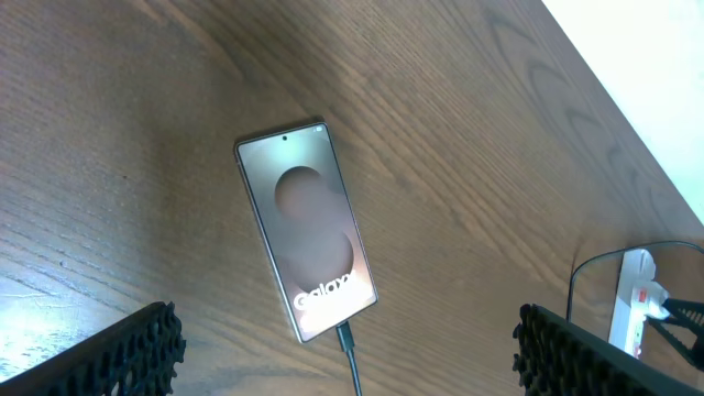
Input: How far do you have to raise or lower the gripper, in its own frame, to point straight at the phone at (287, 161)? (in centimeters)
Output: Shift 2.3 cm down.
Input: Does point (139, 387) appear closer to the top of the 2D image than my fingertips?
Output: No.
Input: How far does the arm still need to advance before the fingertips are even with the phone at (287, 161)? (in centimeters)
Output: 18.8 cm more.
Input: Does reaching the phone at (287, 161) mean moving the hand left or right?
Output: The answer is left.
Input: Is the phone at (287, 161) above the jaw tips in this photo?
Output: Yes.
